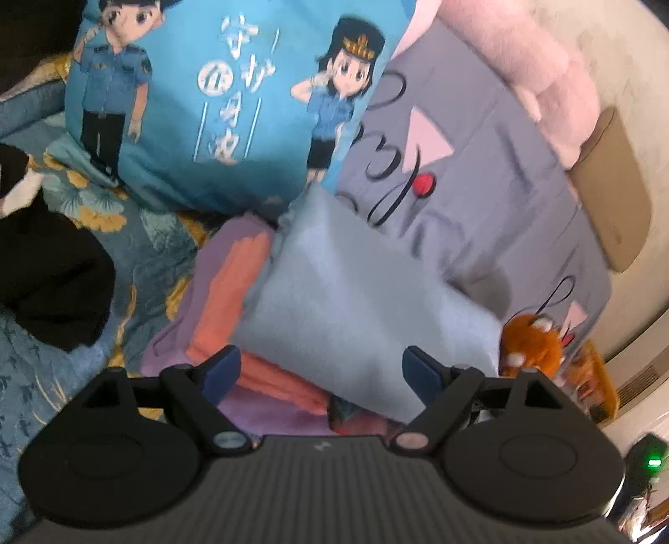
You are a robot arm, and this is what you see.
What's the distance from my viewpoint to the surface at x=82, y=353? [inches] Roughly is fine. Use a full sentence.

The surface at x=82, y=353 is at a depth of 8 in.

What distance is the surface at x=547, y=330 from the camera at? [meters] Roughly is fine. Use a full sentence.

The surface at x=547, y=330 is at a depth of 0.44 m.

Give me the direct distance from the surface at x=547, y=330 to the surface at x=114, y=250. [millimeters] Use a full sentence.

The surface at x=547, y=330 and the surface at x=114, y=250 are 645 mm apart.

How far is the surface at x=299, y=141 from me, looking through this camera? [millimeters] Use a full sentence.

Along the camera's viewing axis, the surface at x=299, y=141 is 337 mm out.

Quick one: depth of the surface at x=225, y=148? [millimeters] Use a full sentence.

The camera is separated from the surface at x=225, y=148 by 289 mm.

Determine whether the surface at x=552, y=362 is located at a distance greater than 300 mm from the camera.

yes

